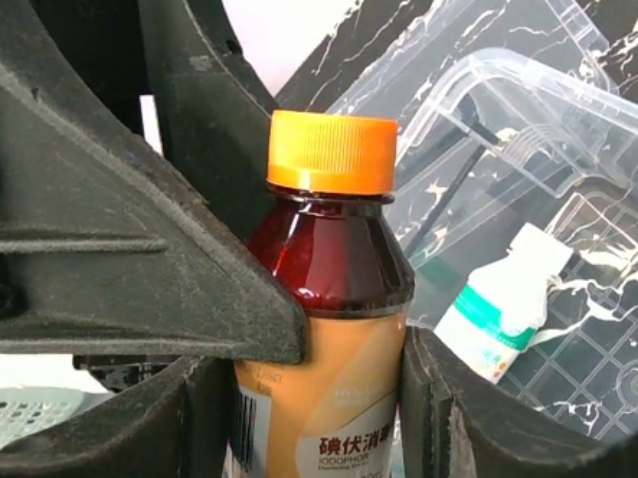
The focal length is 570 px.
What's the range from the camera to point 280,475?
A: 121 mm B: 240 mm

A

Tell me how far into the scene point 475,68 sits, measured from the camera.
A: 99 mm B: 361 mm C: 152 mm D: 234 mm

D

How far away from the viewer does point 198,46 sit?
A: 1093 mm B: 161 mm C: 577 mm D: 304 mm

B

